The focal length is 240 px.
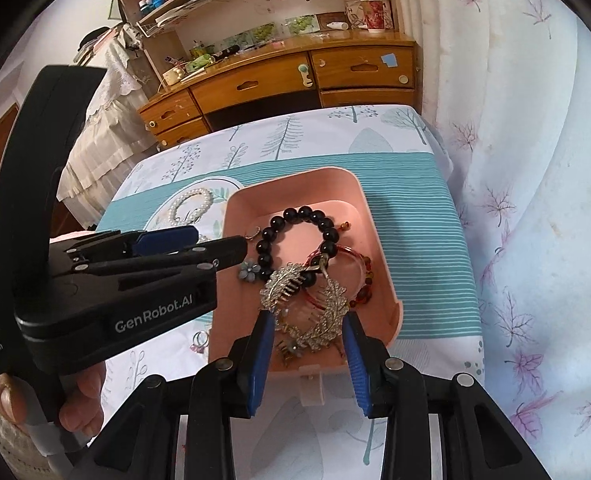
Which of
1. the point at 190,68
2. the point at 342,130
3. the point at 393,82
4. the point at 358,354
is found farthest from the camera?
the point at 190,68

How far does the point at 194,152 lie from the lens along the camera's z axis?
0.439 m

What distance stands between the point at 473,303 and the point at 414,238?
82mm

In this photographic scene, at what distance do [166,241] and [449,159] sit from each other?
506mm

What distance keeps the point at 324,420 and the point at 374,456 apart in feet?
0.162

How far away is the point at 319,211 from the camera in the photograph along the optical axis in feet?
0.763

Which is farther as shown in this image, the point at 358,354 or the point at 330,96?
the point at 330,96

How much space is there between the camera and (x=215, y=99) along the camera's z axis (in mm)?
819

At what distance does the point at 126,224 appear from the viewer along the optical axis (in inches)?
14.62

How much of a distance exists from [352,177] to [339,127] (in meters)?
0.183

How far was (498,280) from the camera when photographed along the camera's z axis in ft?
0.798

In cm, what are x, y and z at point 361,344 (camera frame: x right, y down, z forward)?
(2.6, 4.1, 8.6)

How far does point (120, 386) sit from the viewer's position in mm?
194

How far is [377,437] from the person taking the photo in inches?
4.82

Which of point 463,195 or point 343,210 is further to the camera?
point 463,195

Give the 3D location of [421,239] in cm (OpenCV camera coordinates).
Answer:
(11.7, -0.3, 20.4)

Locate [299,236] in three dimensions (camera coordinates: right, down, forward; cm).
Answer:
(0.4, -0.3, 23.9)

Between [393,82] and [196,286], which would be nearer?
[196,286]

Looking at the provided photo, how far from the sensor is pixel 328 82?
2.304 ft

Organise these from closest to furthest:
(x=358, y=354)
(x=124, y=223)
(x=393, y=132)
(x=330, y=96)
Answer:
(x=358, y=354) → (x=393, y=132) → (x=124, y=223) → (x=330, y=96)

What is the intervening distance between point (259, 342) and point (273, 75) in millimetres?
885

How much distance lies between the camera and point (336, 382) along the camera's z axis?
15.6 cm

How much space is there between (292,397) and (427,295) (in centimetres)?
13.7
